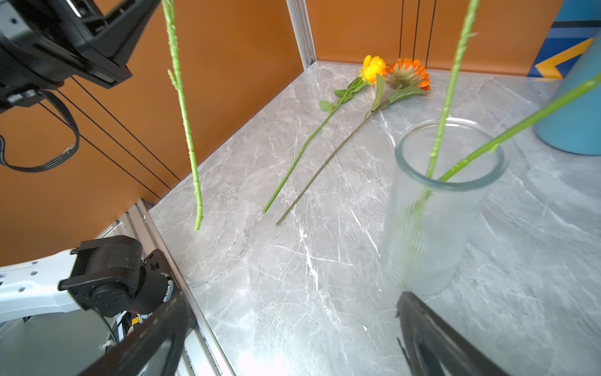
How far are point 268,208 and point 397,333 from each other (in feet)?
0.913

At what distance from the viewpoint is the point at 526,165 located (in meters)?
0.325

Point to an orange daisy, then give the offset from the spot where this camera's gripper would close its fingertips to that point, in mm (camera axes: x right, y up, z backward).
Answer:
[408,72], offset (254, 274, -368)

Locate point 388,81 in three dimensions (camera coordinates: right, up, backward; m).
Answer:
(0.226, 0.222, -0.500)

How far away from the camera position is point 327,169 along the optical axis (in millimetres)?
444

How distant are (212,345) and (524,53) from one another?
0.775 meters

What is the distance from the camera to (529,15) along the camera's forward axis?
1.308ft

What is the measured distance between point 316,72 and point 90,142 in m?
0.651

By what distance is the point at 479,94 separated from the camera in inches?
17.29

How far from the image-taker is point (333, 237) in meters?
0.353

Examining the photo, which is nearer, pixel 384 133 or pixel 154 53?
pixel 384 133

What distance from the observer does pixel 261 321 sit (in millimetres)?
312

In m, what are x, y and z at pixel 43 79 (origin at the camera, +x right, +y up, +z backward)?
(-0.188, 0.072, -0.158)

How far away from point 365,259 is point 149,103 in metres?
0.596

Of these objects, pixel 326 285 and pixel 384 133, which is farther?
pixel 384 133

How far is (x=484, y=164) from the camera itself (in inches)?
5.58

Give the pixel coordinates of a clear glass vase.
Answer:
(432,208)

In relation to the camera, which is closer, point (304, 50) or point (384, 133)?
point (384, 133)

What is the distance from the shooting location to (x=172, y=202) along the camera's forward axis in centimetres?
54.4

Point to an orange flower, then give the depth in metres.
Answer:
(373,68), 0.544 metres
